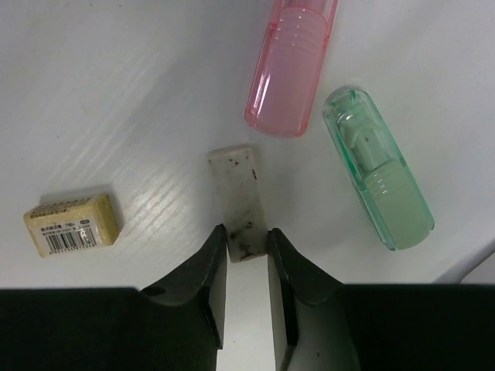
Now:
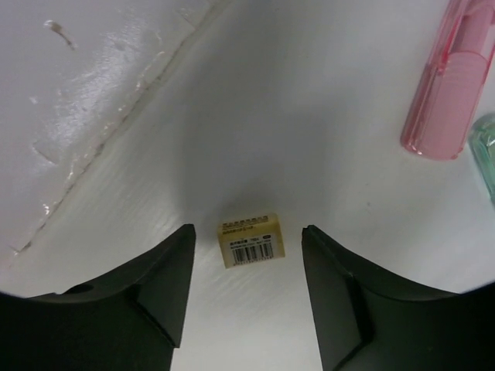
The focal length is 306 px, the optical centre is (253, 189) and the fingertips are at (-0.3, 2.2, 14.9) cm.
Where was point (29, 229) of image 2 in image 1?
out of view
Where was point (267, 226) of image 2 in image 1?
[85, 210]
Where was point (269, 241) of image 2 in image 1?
[88, 227]
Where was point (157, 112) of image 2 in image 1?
out of view
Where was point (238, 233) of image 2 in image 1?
[49, 218]
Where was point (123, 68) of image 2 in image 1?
out of view
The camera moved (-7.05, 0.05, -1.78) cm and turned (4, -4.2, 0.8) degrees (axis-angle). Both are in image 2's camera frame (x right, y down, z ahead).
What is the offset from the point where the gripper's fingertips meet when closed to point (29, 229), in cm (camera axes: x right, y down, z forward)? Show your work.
In image 1: out of view, so can't triangulate
Estimated depth: about 15.5 cm
Right of the camera: about -11.5 cm
Down from the camera: about 2.1 cm
From the fingertips = (right, down, depth) - fingertips = (-11.5, 2.1, 15.5) - (-0.3, 2.2, 14.9) = (-11.2, -0.1, 0.6) cm
Between the fingers? no
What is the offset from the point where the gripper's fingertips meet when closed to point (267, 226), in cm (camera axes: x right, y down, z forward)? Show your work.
In image 1: (85, 210)
Lens distortion: small
Corrected for the turn = (85, 210) rotated by (-4, 4.2, -0.8) degrees = (112, 233)
Disparity in x = 112 - 267 = -155 px
Pixels from centre = 112 - 253 = -141 px
Depth = (focal length * move right - pixels from centre * move ahead) / disparity = (306 * (-7.05) - (-141) * (-1.78)) / (-155) = (-2157.3 - 250.98) / (-155) = -2408.28 / (-155) = 15.5 cm
Right of the camera = (x - centre x) * depth / focal length = (267 - 253) * 15.5 / 306 = 0.7 cm
Down from the camera = (y - centre y) * depth / focal length = (226 - 189) * 15.5 / 306 = 1.9 cm
From the fingertips = (right, down, depth) - fingertips = (0.7, 1.9, 15.5) - (-0.3, 2.2, 14.9) = (1.0, -0.3, 0.6) cm
Between the fingers? maybe
